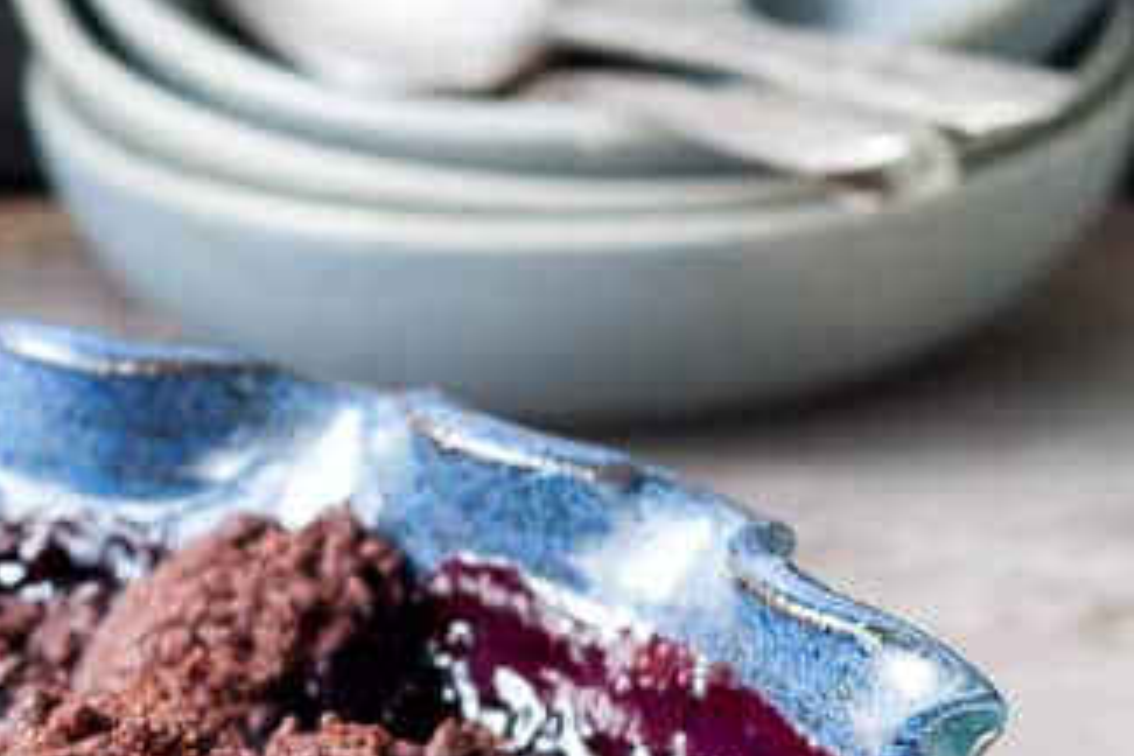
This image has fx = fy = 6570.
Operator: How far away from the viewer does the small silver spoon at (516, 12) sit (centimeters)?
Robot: Around 79.9 centimeters.
